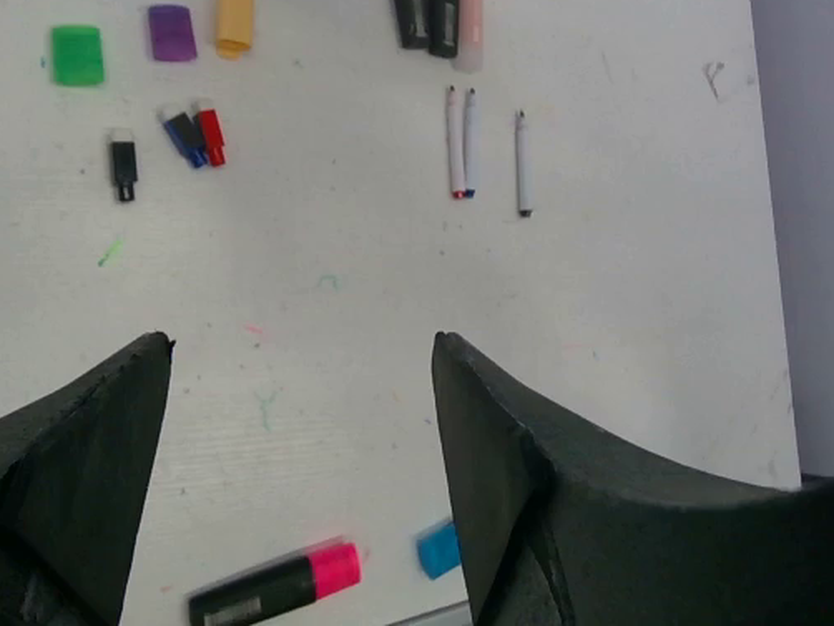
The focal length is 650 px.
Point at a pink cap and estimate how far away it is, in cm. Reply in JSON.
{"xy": [338, 568], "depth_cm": 39.8}
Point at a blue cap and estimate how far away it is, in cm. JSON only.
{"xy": [437, 550], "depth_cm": 43.5}
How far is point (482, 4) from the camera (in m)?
0.53
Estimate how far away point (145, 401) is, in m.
0.13
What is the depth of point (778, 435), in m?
0.67
